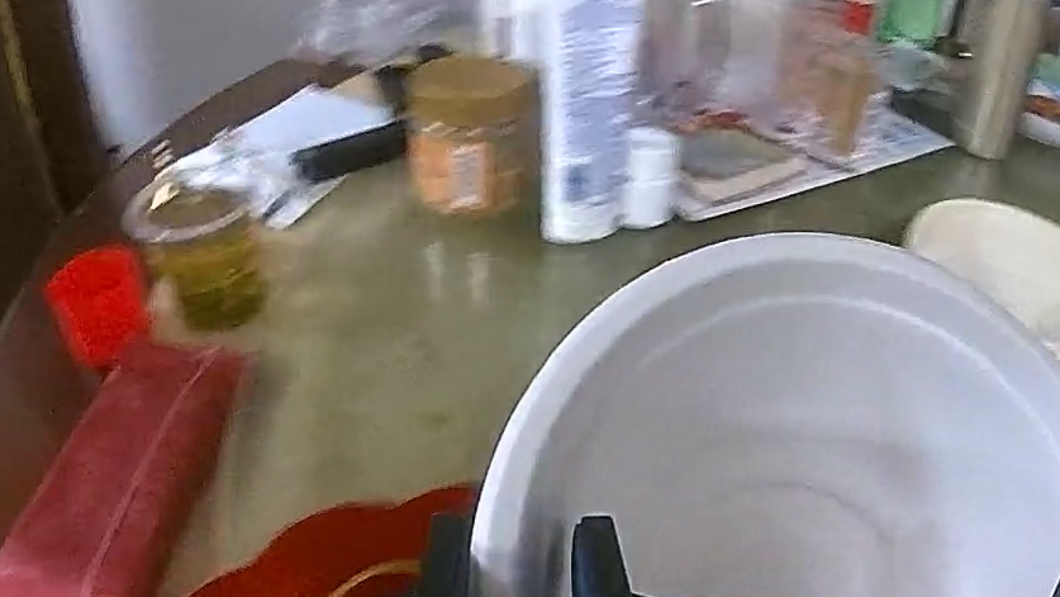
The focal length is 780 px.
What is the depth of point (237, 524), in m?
0.320
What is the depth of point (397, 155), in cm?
56.7
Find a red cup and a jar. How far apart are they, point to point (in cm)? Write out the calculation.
Red cup: at (98, 292), depth ≈ 39.4 cm
Jar: at (470, 154), depth ≈ 42.7 cm
Difference in the image plane ≈ 22.3 cm
Depth difference = 42.7 − 39.4 = 3.3 cm
Total distance = √(difference in the image plane² + depth difference²) = √(22.3² + 3.3²) = 22.5 cm
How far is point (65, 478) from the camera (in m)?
0.314
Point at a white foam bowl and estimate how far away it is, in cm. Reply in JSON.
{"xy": [830, 451], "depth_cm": 15.5}
